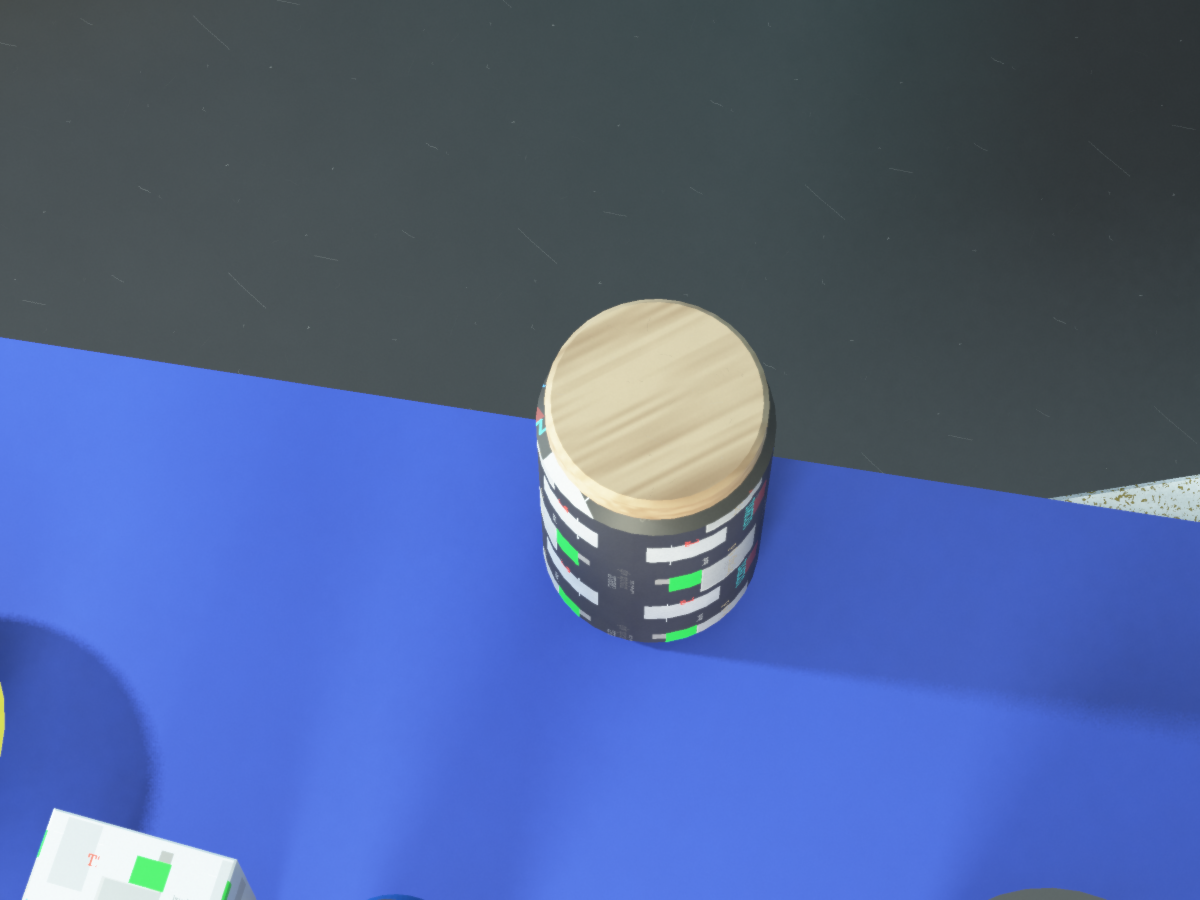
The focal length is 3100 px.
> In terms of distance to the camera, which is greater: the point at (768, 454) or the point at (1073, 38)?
Looks like the point at (1073, 38).
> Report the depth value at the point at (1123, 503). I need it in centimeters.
The depth is 116.8 cm.
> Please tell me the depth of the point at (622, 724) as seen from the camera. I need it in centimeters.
113.8 cm from the camera.
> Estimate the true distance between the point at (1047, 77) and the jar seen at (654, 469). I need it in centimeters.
approx 110.6 cm
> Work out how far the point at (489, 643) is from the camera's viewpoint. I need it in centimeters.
Around 114.9 cm.
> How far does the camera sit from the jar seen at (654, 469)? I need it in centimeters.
101.6 cm from the camera.
